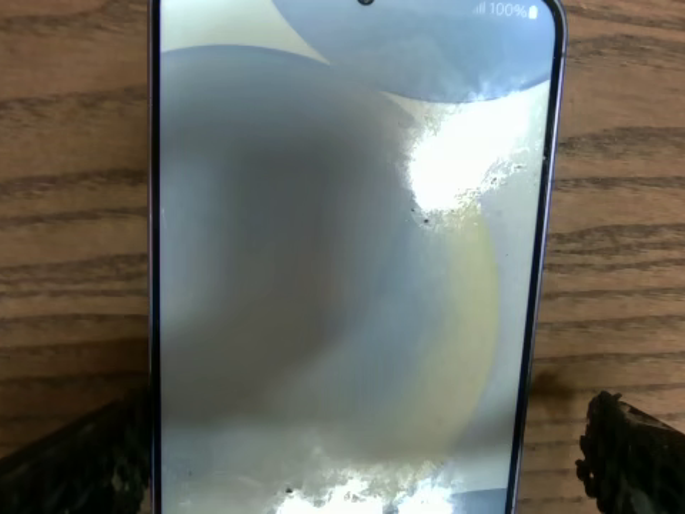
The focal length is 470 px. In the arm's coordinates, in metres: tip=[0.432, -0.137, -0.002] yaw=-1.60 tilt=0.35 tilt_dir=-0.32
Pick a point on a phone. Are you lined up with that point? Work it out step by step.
Phone: pixel (354, 116)
Going straight down, the gripper lands at: (369, 412)
Offset right in the image ≈ -0.004 m
Offset up in the image ≈ 0.061 m
Image right, in the arm's axes = (cos(yaw), sin(yaw)) = (cos(-1.60), sin(-1.60)) = (-0.029, -1.000)
Image up, in the arm's axes = (-sin(yaw), cos(yaw)) = (1.000, -0.029)
Move = offset right × image right + offset up × image up = -0.004 × (-0.029, -1.000) + 0.061 × (1.000, -0.029) = (0.061, 0.002) m
New position = tip + move = (0.432, -0.137) + (0.061, 0.002) = (0.493, -0.135) m
Length of the move = √(0.061² + 0.002²) = 0.061 m
Lined up (within 0.02 m)? 0.061 ≥ 0.02, so no
